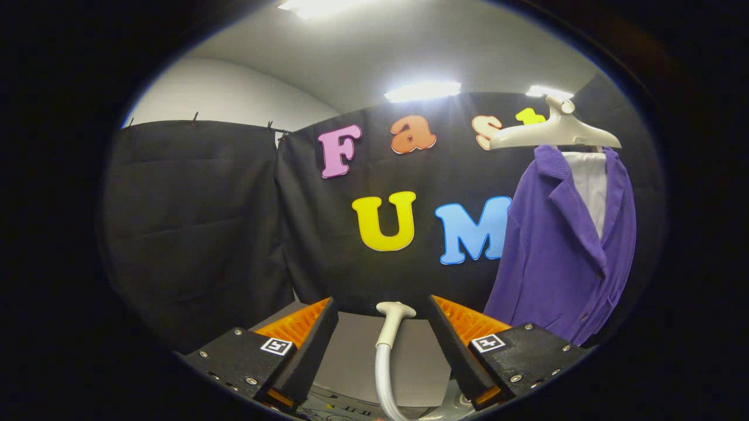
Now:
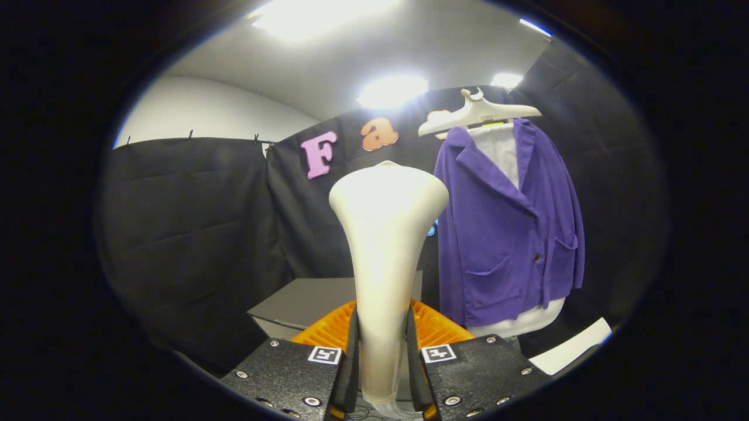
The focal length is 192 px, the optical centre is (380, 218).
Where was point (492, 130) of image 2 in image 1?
[587, 159]
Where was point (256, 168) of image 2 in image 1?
[265, 159]
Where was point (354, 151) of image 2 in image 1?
[380, 152]
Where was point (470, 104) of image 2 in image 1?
[558, 117]
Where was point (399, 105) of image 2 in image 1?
[438, 104]
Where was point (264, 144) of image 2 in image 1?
[278, 132]
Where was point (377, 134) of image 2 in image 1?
[410, 134]
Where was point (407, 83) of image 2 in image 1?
[445, 81]
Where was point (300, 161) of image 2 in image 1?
[315, 157]
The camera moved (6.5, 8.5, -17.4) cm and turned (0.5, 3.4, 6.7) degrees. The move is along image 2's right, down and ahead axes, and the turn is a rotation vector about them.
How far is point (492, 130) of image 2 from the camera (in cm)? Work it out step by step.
Match in image 1: (587, 159)
Lens distortion: too large to triangulate
Estimated depth ≈ 36.8 cm
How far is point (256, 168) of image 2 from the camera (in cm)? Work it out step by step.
Match in image 1: (265, 159)
Lens distortion: too large to triangulate
Estimated depth ≈ 107.5 cm
